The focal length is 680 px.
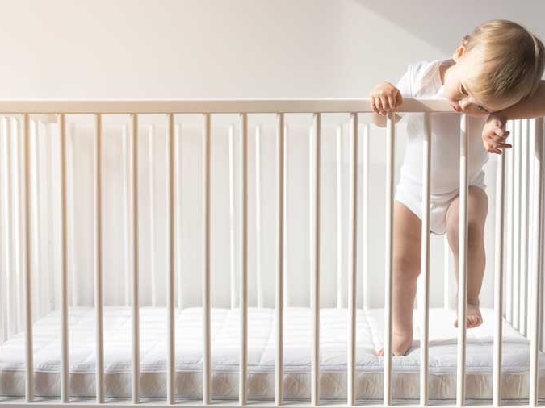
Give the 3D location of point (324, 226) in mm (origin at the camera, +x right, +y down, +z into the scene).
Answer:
(164, 70, 2125)

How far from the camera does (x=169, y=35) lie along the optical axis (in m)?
2.09

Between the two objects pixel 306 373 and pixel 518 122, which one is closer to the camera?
pixel 306 373

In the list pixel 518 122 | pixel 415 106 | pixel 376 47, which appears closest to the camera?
pixel 415 106

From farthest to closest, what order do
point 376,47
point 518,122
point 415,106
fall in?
point 376,47 > point 518,122 > point 415,106

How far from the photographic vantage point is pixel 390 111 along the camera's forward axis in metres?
1.24

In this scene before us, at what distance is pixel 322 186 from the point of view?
2113mm

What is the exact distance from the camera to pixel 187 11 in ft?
6.85

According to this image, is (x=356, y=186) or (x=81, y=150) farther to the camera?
(x=81, y=150)

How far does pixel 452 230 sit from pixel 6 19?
1.52 m

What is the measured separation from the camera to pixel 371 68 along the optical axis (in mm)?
2067

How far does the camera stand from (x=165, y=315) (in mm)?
1900

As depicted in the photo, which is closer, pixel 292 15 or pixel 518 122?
pixel 518 122

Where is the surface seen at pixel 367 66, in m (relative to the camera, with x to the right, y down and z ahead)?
(0.29, -0.42, 2.07)

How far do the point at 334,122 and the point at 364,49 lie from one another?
24 cm

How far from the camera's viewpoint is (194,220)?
2155mm

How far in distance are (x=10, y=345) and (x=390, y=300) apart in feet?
2.95

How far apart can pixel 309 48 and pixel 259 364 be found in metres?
1.06

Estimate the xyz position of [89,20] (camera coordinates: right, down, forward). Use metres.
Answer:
(-0.57, -0.57, 2.11)

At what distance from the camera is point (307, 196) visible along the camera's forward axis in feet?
6.95

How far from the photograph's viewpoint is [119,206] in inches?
84.5

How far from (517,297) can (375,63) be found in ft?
2.63

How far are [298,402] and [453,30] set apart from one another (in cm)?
124
